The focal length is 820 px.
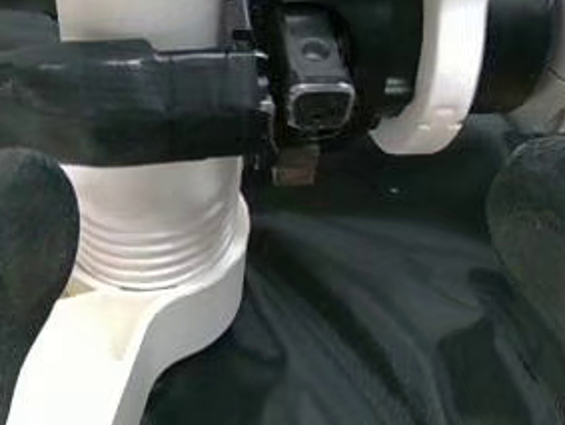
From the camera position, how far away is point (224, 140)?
14.8cm

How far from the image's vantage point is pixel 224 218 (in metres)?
0.20

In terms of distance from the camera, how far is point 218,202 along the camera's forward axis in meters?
0.19

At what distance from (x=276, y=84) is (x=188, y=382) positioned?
0.10 meters

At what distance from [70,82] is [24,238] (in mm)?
62

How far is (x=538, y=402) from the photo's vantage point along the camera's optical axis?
22.8cm

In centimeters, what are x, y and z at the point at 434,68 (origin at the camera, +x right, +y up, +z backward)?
(2.9, 2.8, -15.8)

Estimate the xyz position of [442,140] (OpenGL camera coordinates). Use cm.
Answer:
(3.3, 1.5, -17.3)

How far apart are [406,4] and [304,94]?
30mm

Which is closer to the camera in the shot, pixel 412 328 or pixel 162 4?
pixel 162 4

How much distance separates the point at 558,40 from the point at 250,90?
0.08m

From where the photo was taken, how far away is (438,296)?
0.799 ft

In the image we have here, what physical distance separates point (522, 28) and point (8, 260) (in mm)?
137

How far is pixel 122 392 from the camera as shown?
0.20 m

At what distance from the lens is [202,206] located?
0.621ft

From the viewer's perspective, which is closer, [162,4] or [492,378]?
[162,4]

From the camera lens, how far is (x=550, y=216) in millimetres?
91

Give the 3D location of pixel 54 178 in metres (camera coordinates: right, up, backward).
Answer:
(-0.027, 0.004, -0.094)

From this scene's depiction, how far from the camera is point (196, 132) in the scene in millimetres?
144

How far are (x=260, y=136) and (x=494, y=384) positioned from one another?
0.377 feet
